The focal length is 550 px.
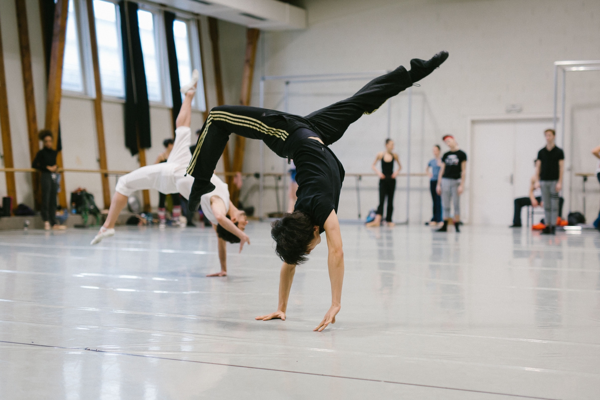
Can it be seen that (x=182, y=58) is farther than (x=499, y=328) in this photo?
Yes

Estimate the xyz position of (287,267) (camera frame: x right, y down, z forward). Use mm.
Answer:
(-67, 352, 2861)

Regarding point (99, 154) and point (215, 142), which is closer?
point (215, 142)

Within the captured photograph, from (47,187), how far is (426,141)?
768 centimetres

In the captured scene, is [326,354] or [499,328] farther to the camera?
[499,328]

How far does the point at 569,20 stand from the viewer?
11.0 meters

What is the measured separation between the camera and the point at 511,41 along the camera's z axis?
11.5 meters

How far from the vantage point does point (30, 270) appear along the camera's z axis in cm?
453

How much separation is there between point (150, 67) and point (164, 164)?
26.7ft

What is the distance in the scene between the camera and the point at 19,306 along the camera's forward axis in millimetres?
3152

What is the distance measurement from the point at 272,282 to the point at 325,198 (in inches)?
65.7

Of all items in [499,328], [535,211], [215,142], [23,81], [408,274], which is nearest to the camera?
[499,328]

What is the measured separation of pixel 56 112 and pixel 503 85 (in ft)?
28.8

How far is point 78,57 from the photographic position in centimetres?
1064

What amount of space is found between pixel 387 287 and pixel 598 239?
5.38m

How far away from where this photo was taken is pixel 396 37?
12.4 meters

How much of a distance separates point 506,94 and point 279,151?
977 centimetres

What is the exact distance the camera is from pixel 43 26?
32.0 ft

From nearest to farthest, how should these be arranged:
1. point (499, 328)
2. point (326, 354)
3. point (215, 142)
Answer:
point (326, 354) < point (499, 328) < point (215, 142)

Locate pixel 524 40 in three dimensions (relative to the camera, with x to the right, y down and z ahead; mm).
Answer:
(4644, -3298, 11414)

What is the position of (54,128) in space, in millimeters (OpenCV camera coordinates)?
(-4223, -1236, 9477)

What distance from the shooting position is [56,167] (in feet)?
29.3

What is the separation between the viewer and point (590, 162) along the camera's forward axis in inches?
432
